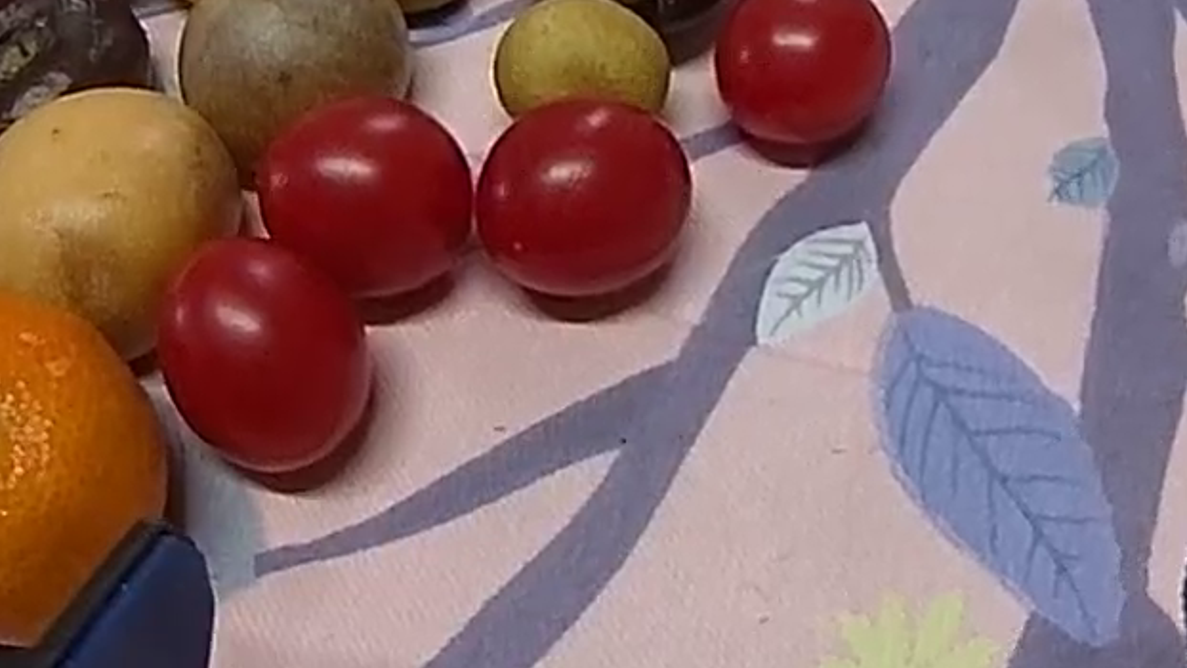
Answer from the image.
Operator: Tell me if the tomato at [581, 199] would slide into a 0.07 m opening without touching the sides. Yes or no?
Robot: Yes
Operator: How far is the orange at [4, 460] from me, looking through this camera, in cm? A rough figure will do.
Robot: Approximately 12 cm.
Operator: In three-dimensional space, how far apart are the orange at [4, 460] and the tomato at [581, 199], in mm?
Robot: The distance is about 85 mm.
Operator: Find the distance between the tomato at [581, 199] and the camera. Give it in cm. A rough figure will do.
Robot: It's roughly 16 cm from the lens.
